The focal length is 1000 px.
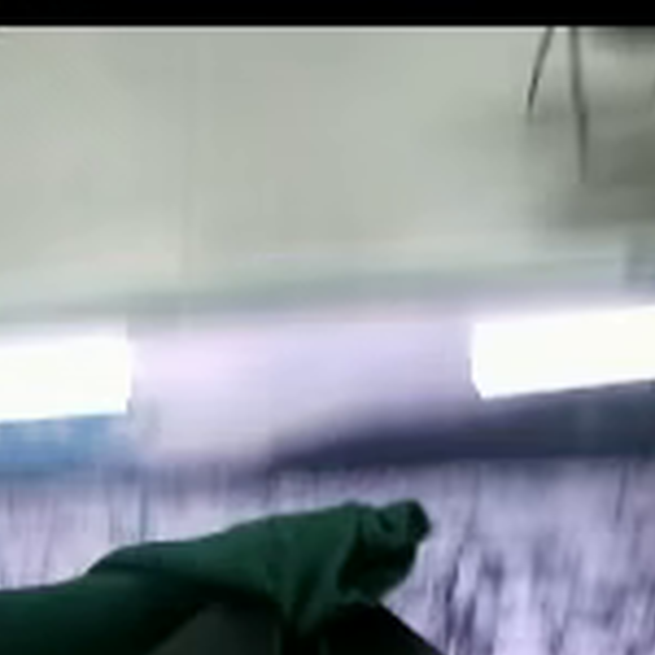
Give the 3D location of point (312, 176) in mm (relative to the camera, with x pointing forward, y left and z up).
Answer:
(926, 14, 135)

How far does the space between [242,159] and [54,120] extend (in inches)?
6.76

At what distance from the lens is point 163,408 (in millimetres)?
906

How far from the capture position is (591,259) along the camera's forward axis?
0.938 meters

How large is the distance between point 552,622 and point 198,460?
1.097ft

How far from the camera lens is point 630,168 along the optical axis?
3.091ft

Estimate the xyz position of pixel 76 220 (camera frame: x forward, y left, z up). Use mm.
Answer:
(913, 227, 97)

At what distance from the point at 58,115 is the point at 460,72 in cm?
36.1

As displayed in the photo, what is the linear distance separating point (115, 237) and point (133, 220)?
0.022 meters

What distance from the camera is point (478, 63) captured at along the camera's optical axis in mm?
937

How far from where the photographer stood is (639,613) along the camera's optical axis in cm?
78.4

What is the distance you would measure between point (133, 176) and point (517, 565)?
0.479 meters

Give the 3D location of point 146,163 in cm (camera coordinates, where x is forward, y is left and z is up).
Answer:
(91.8, 16.3, 14.7)

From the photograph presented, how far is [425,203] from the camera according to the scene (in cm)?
93.0

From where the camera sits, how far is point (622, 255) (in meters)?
0.944

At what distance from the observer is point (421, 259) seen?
929mm

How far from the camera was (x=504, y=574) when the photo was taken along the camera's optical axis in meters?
0.809

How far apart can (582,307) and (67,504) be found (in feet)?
1.625
